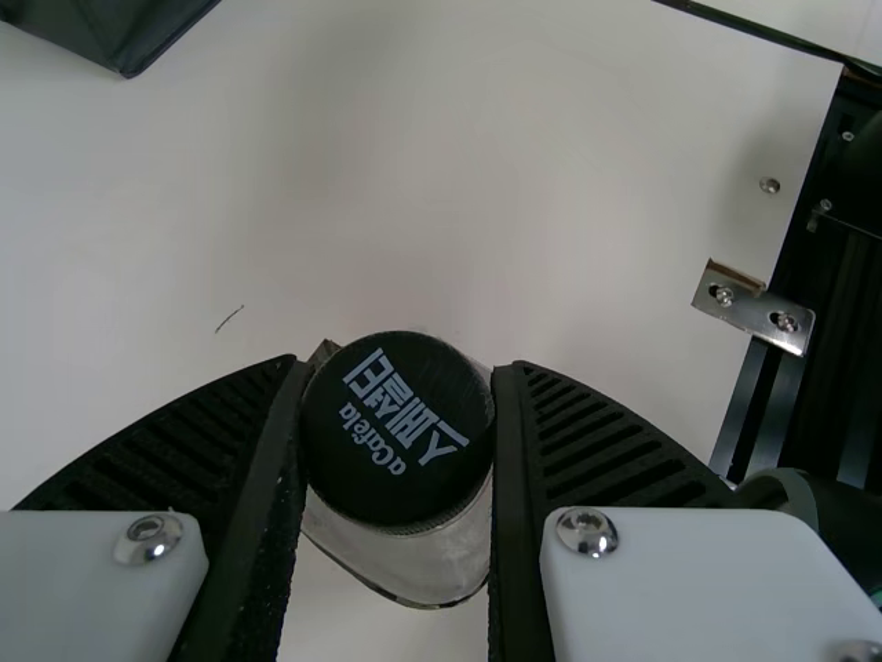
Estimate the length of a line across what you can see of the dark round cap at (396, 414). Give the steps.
True span ≈ 3.9 cm
Endpoints: (396, 331), (396, 526)
Span in pixels = 526 − 331 = 195 px
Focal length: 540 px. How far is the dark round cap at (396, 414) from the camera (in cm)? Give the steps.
Depth = focal length × true span ÷ span in pixels = 540 × 3.9 ÷ 195 = 10.8 cm
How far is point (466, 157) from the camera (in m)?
0.372
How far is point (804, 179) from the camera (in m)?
0.372
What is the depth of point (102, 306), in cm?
32.0
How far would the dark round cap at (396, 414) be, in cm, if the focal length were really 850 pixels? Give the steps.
Depth = focal length × true span ÷ span in pixels = 850 × 3.9 ÷ 195 = 17.0 cm
